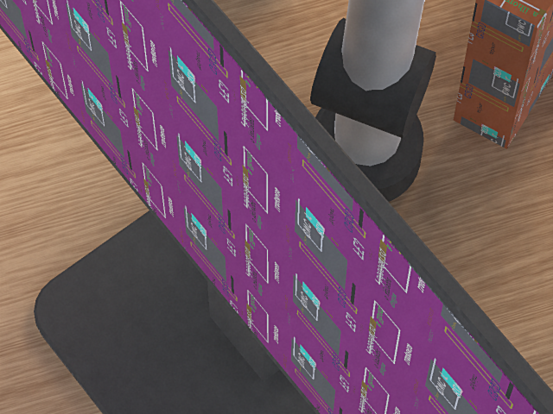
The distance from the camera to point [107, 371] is one hundred thirty-three centimetres.
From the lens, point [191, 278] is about one hundred thirty-six centimetres away.
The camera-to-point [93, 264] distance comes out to one hundred thirty-six centimetres.
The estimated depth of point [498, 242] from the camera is one hundred thirty-eight centimetres.
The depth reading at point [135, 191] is one hundred twenty-six centimetres.
